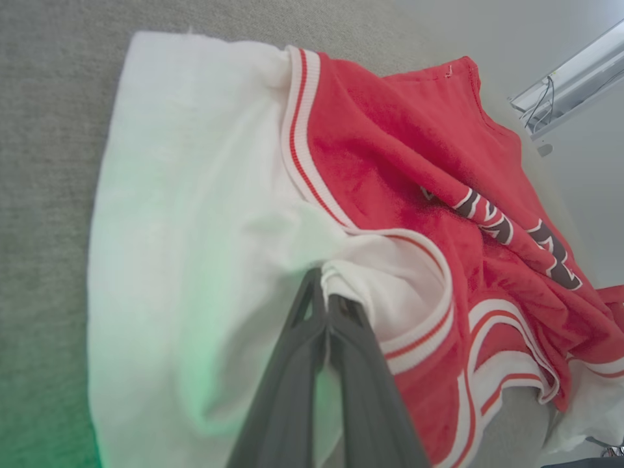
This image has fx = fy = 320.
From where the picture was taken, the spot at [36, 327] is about 8 centimetres away.
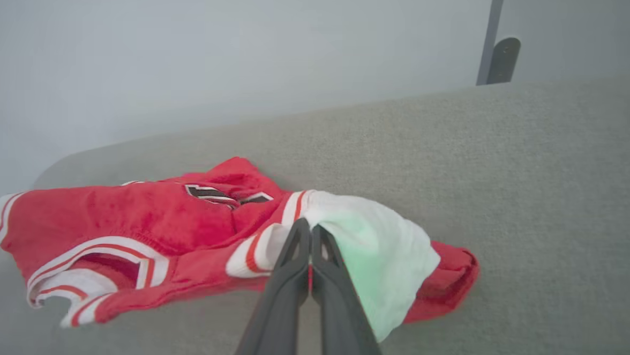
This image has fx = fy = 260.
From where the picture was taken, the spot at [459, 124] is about 28 centimetres away.
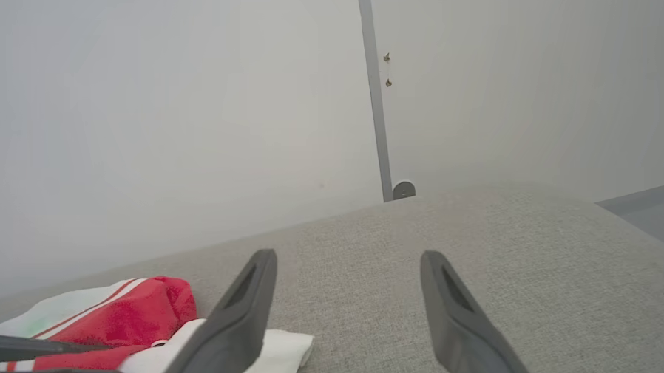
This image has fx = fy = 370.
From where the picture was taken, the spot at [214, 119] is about 52 centimetres away.
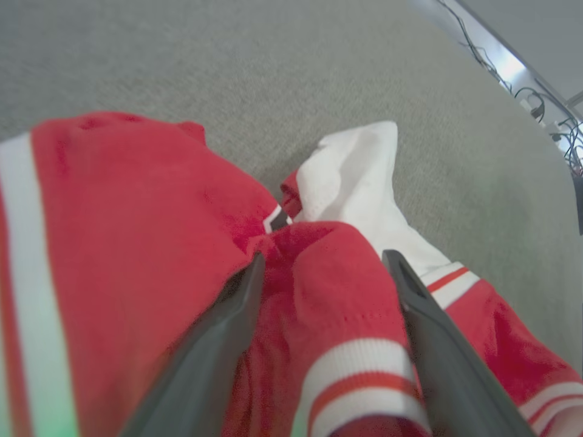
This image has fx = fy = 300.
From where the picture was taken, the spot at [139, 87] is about 15 centimetres away.
